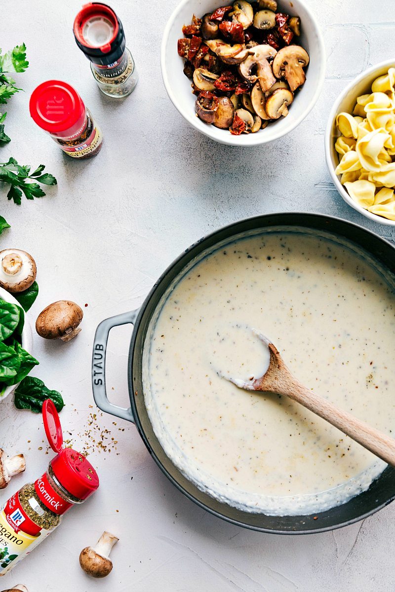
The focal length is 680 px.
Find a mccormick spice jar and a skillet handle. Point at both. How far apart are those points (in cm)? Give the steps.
Mccormick spice jar: at (65, 119), depth ≈ 54.6 cm
Skillet handle: at (101, 364), depth ≈ 52.4 cm
Gap in the image plane ≈ 19.7 cm
Depth gap = 54.6 − 52.4 = 2.2 cm
Straight-line distance = √(gap in the image plane² + depth gap²) = √(19.7² + 2.2²) = 19.8 cm
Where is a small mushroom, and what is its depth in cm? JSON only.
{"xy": [59, 320], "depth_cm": 57.3}
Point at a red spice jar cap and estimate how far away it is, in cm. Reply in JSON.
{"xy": [67, 458], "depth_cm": 56.6}
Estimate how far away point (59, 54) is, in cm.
60.5
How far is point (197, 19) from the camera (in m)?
0.559
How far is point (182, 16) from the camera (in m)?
0.550
